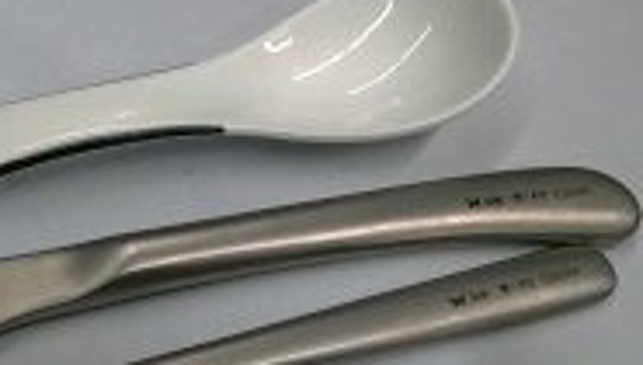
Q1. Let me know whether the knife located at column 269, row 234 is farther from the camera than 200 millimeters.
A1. Nope

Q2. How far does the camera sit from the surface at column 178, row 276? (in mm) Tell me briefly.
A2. The surface at column 178, row 276 has a depth from the camera of 130 millimeters.

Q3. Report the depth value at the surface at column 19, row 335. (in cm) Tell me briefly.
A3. The surface at column 19, row 335 lies at roughly 12.1 centimeters from the camera.

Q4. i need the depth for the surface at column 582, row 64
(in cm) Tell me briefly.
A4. The z-distance from the camera to the surface at column 582, row 64 is 19.6 centimeters.

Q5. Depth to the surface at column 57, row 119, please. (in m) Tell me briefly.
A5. Measured from the camera, the surface at column 57, row 119 is 0.134 meters away.

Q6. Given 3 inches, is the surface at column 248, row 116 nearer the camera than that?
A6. Nope

